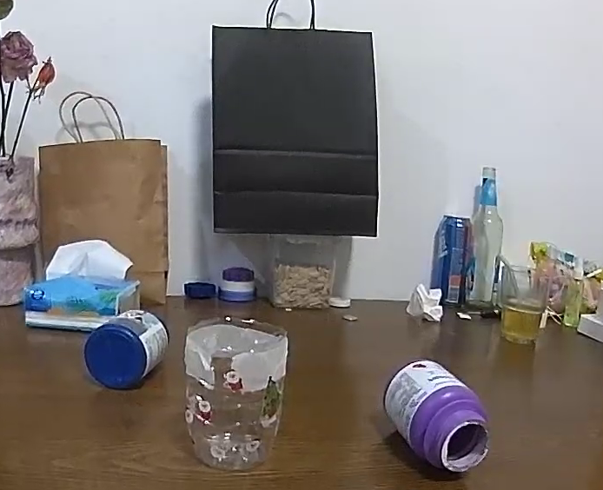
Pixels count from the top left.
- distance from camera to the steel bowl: Can't see any steel bowl
- tissue pack (x, y): (82, 294)
- range to the spot at (519, 362): 67 centimetres
